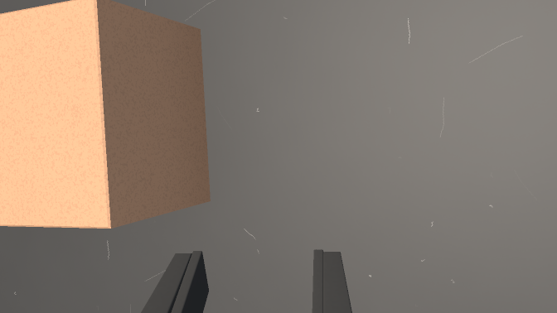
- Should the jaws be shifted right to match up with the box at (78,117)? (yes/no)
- no
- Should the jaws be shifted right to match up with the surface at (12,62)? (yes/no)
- no
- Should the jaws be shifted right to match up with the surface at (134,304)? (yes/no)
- no
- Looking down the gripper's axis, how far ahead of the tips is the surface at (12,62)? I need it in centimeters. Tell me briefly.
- About 11.9 cm, forward only.
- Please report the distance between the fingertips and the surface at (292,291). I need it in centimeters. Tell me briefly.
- Close to 15.5 cm.
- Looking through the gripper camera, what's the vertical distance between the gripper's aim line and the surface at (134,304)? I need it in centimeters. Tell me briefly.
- Moving 14.4 cm down aligns it.
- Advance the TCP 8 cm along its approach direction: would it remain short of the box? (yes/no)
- yes
